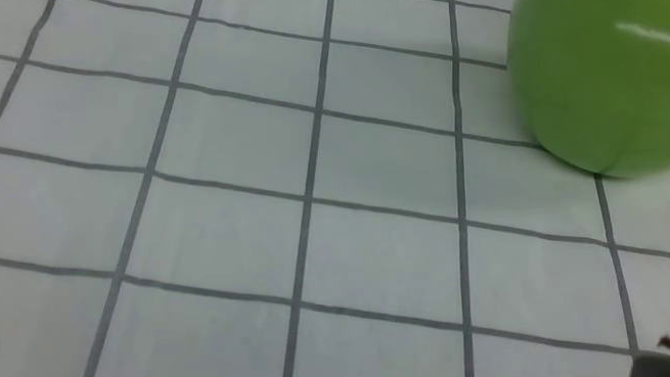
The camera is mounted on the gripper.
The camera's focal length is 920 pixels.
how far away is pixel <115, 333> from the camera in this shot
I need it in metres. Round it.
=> 0.23 metres
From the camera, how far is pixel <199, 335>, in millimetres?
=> 237 millimetres
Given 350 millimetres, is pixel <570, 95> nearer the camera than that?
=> yep
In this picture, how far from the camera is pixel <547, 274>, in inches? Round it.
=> 11 inches
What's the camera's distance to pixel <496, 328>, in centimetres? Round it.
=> 25 centimetres
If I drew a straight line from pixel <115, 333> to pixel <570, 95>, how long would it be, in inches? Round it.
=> 6 inches
